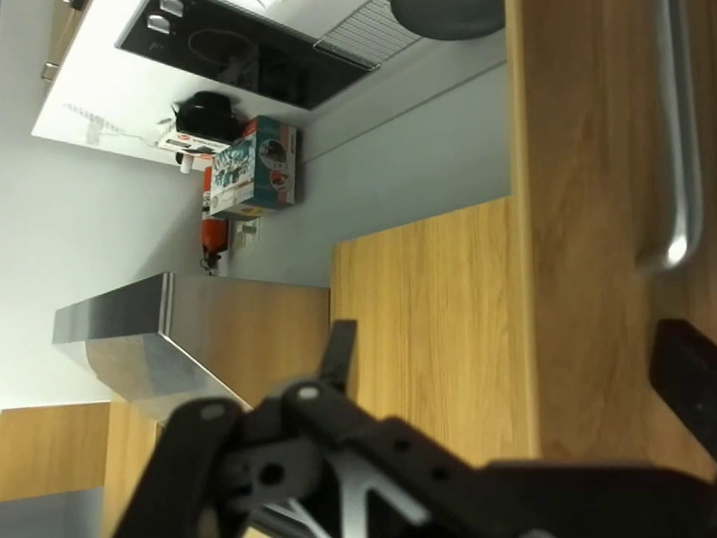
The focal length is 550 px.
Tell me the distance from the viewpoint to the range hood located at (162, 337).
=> 0.708 m
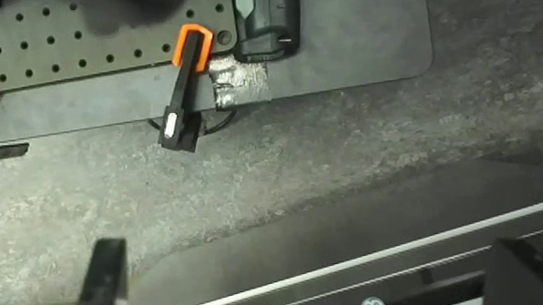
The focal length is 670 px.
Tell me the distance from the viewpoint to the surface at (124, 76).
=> 0.591 m
